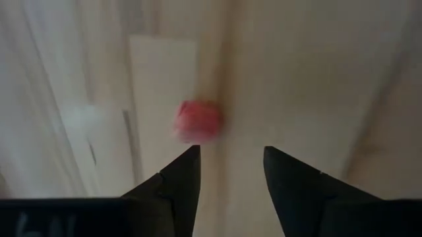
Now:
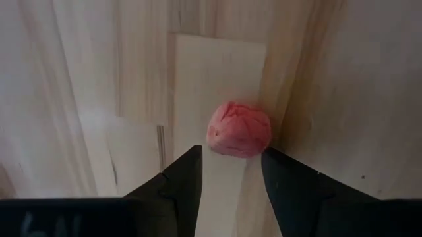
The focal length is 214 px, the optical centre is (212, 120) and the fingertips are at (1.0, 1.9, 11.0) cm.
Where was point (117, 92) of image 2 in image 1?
[88, 88]
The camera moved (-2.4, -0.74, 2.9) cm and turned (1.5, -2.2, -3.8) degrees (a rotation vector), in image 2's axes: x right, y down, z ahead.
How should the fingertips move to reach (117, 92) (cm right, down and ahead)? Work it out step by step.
Match in image 1: (88, 88)
Lens distortion: small
With the camera's turn undone = (88, 88) rotated by (-1.5, 2.2, 3.8) degrees = (101, 87)
Disparity in x = 101 − 117 = -16 px
Pixels from centre = 101 − 212 = -111 px
Depth = (focal length × move right − pixels from centre × move ahead) ÷ disparity = (214 × (-2.4) − (-111) × 2.9) ÷ (-16) = (-513.6 − (-321.9)) ÷ (-16) = -191.7 ÷ (-16) = 12.0 cm
Right of the camera = (x − centre x) × depth ÷ focal length = (117 − 212) × 12.0 ÷ 214 = -5.3 cm
Down from the camera = (y − centre y) × depth ÷ focal length = (92 − 120) × 12.0 ÷ 214 = -1.6 cm
Offset = (right, down, depth) − fingertips = (-5.3, -1.6, 12.0) − (1.0, 1.9, 11.0) = (-6.3, -3.5, 1.0) cm
Between the fingers? no
